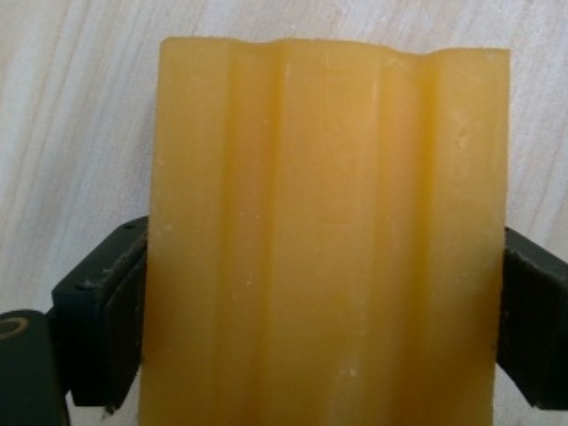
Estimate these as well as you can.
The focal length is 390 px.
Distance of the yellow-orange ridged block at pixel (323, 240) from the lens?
2.7 in

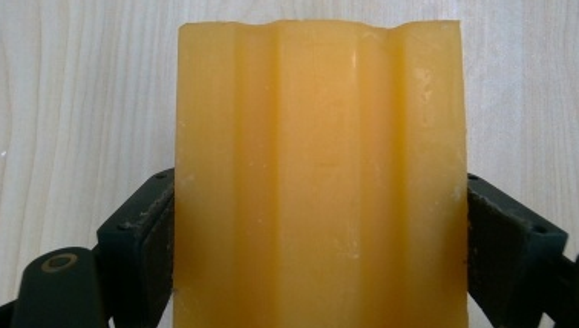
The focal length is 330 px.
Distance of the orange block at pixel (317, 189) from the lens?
2.8 in

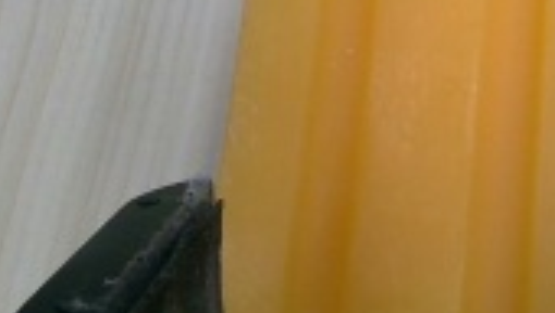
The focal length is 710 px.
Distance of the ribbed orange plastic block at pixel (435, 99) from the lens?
4.8 in

